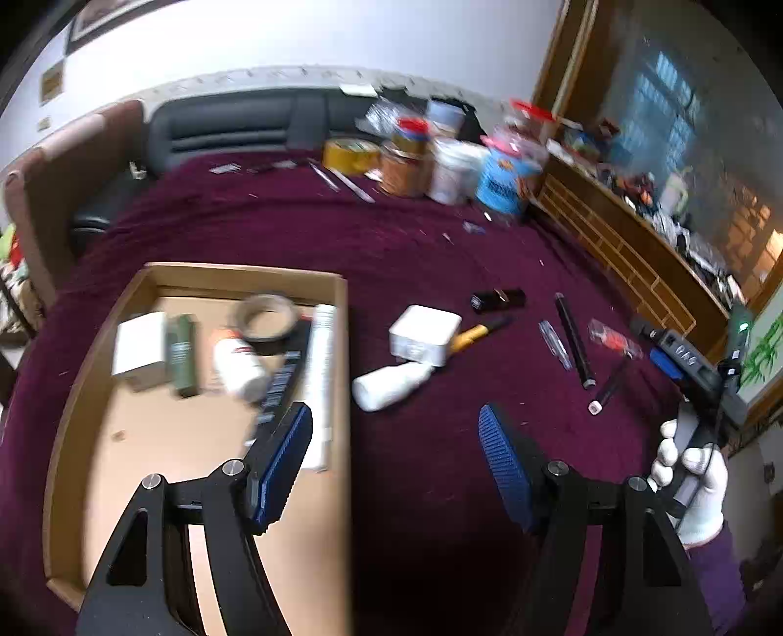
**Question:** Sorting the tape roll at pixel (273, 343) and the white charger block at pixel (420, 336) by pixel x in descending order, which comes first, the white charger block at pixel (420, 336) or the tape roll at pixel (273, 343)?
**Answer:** the white charger block

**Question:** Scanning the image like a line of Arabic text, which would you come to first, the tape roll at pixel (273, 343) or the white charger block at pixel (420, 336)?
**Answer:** the white charger block

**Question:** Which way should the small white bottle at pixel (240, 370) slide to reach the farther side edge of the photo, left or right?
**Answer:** right

